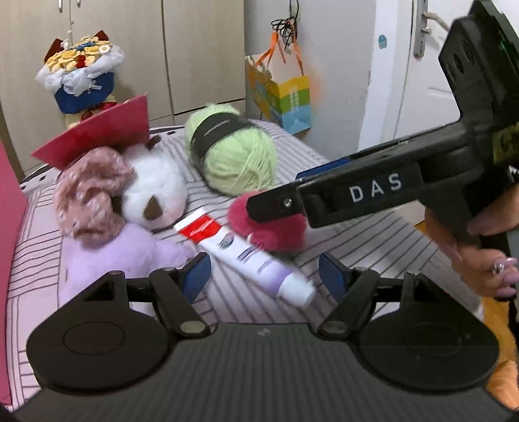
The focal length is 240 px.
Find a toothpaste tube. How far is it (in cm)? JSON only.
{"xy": [276, 279], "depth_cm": 14.9}
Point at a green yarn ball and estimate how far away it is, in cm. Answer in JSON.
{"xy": [240, 164], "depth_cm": 21.7}
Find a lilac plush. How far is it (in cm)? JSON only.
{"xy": [134, 252], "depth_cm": 14.7}
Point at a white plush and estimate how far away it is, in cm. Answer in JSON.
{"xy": [157, 176], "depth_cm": 18.2}
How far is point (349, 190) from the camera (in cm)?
9.5
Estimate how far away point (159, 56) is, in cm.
73.6
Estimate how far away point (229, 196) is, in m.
0.246
